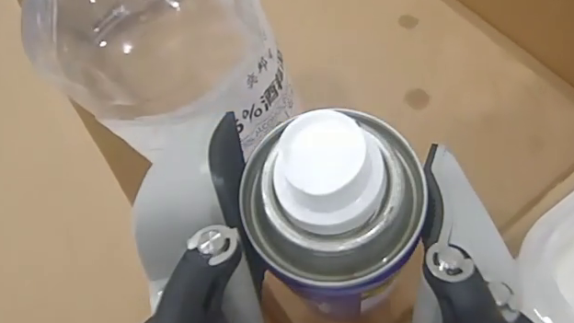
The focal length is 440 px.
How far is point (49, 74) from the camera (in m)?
0.113
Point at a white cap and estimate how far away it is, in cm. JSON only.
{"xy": [327, 171], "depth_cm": 9.7}
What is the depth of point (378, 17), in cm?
28.0
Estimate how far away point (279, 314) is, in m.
0.205
